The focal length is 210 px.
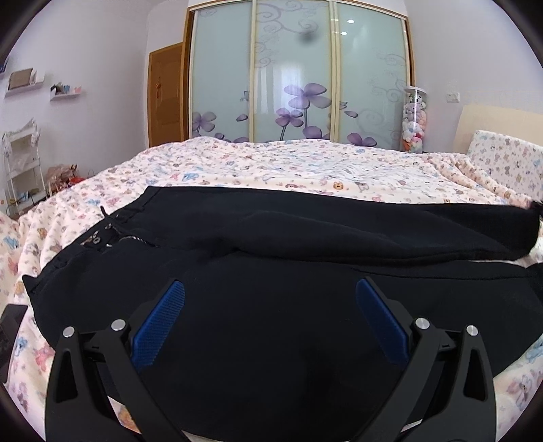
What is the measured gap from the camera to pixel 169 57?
6.852ft

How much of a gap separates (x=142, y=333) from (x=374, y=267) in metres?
0.232

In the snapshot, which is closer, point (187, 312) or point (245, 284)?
point (187, 312)

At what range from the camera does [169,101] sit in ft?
7.969

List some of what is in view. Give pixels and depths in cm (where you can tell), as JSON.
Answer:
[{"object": "bed", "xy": [271, 163]}, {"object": "wardrobe", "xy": [295, 71], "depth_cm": 170.3}]

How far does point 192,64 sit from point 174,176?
2.132m

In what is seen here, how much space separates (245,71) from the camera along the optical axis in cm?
175.4

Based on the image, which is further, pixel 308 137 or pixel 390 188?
pixel 308 137

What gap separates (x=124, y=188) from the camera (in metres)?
0.454

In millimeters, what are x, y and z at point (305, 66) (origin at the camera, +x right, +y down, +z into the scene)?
(351, -1568, 1661)

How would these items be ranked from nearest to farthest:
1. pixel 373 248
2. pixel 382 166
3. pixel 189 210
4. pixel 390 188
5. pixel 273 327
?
pixel 273 327
pixel 373 248
pixel 189 210
pixel 390 188
pixel 382 166

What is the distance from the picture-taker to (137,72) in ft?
6.730

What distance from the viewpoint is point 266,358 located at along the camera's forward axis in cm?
12.0

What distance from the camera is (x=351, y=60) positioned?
5.088 feet

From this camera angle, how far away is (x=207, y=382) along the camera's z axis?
3.86 inches

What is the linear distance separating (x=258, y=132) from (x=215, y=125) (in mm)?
494

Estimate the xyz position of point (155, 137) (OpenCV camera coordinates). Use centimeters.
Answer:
(-180.2, -131.5, 270.9)
